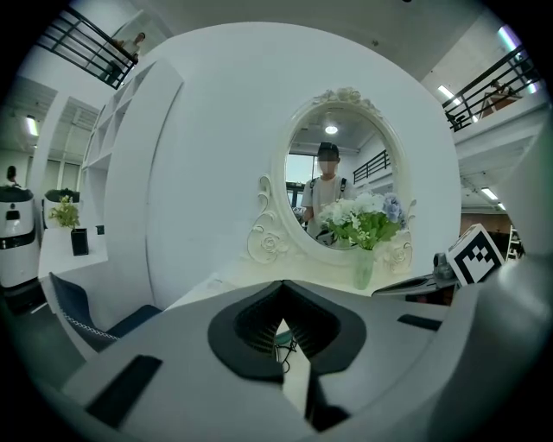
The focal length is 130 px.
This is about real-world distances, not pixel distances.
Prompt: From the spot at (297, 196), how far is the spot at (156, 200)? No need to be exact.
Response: Around 717 mm.

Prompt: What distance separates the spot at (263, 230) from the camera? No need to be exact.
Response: Approximately 449 mm.

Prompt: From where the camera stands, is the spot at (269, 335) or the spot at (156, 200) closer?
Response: The closer one is the spot at (269, 335).

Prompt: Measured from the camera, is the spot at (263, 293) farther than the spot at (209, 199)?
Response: nope

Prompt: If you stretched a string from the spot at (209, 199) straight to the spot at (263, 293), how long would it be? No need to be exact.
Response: 524 mm

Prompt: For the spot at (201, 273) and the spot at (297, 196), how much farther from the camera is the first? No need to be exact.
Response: About 74 mm further away.

